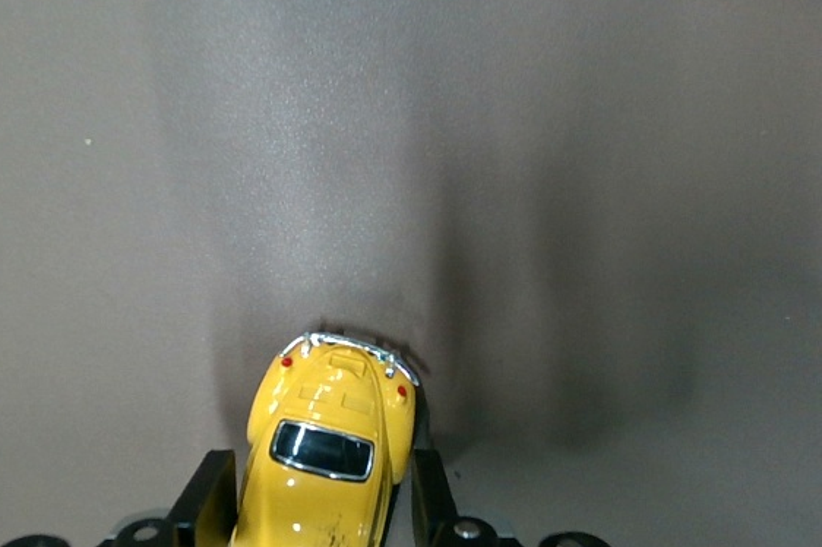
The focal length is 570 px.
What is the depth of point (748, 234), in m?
0.14
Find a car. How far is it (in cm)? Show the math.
Pixel: (332, 413)
Edges: (246, 465), (392, 495)
Size in the image = √((392 − 246)² + (495 − 465)²) = 149 px
Real size ≈ 3.8 cm
Distance = focal length × real size / size in the image = 570 × 3.8 / 149 = 14.5 cm
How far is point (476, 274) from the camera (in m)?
0.15
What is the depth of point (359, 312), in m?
0.15
